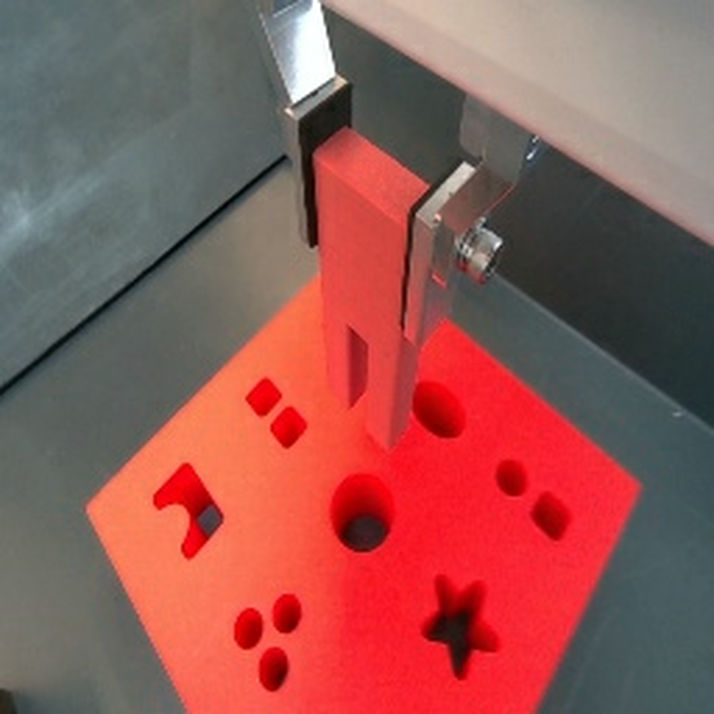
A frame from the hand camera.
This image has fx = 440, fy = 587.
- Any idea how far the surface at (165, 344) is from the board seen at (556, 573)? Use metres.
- I get 0.316 metres.
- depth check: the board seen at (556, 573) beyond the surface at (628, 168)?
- yes
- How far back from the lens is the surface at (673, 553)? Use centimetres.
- 27.5 centimetres from the camera.
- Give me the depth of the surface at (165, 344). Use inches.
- It's about 14.6 inches away.
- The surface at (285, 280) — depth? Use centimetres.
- The depth is 39.8 centimetres.
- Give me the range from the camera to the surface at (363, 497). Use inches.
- Roughly 10.7 inches from the viewpoint.
